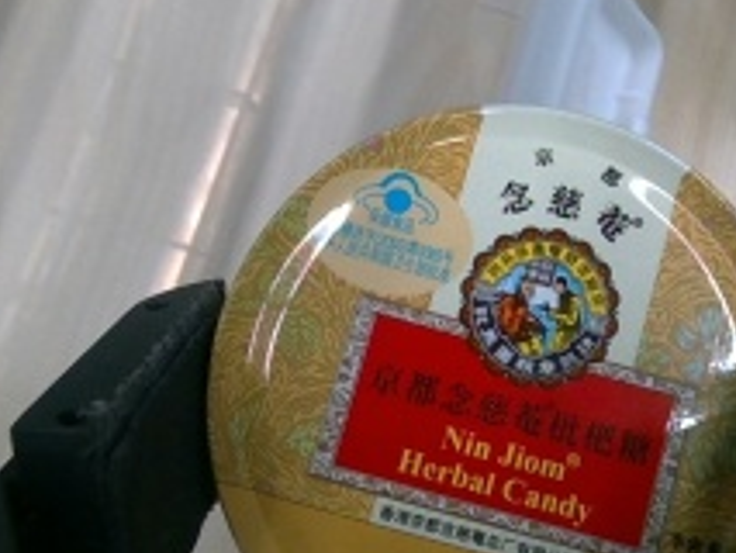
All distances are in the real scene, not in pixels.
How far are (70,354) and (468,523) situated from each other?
203 millimetres

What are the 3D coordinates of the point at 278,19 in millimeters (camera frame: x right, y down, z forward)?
(-31, -91, 268)

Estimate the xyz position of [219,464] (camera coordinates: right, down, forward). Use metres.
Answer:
(-0.016, 0.020, 0.083)

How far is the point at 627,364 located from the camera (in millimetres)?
79

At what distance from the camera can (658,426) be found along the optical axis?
78 millimetres

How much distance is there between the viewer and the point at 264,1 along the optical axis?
269mm

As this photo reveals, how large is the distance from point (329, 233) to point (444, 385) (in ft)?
0.067

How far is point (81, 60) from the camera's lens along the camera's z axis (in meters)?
0.270

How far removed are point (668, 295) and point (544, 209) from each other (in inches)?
0.65

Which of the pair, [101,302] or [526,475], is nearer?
[526,475]

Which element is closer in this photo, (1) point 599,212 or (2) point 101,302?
(1) point 599,212

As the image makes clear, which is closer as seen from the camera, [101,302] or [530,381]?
[530,381]

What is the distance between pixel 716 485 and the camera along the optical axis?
0.255 ft

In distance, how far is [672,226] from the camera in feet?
0.260

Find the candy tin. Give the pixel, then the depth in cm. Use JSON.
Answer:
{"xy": [506, 399], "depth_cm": 7.9}

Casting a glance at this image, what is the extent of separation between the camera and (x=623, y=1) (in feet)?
0.856

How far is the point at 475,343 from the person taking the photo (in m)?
0.080
